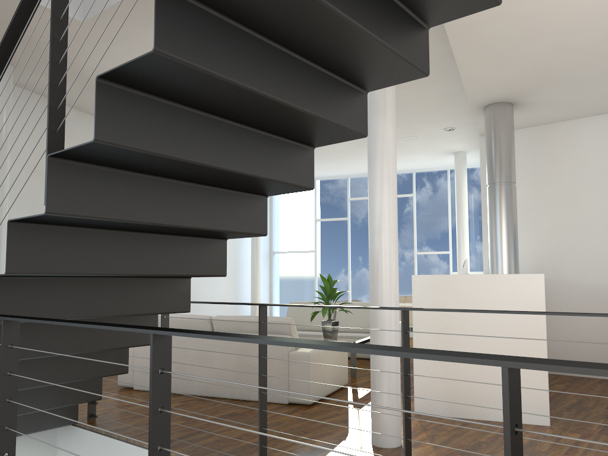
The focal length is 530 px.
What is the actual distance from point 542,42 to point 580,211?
76.0 inches

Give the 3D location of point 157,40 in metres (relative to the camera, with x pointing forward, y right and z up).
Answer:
(1.20, -0.34, 0.46)

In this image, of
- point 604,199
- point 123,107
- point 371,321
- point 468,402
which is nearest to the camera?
point 123,107

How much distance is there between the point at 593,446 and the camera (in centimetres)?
256

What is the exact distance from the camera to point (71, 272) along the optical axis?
1776 mm

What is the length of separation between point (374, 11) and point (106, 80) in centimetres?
76

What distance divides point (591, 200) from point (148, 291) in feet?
12.5

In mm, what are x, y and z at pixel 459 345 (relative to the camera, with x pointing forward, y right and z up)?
(3127, 922, -615)

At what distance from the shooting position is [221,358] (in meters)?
3.66

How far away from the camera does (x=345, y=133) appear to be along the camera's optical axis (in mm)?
1870

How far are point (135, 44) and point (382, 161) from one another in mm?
2003

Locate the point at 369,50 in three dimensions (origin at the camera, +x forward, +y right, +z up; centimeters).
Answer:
(158, 20, 57)

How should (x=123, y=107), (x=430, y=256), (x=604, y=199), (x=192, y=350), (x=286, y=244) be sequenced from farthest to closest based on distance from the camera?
(x=286, y=244) → (x=430, y=256) → (x=604, y=199) → (x=192, y=350) → (x=123, y=107)

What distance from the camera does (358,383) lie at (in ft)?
13.6

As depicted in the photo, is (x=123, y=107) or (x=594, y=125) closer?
(x=123, y=107)

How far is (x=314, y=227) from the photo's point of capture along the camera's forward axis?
8.32 metres

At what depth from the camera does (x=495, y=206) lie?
4084mm

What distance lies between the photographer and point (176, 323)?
3914 mm

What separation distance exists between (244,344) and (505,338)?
1.67m

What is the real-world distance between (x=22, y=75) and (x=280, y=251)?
498 cm

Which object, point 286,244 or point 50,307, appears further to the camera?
point 286,244

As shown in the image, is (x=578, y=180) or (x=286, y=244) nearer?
(x=578, y=180)

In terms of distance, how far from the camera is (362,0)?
1451 mm
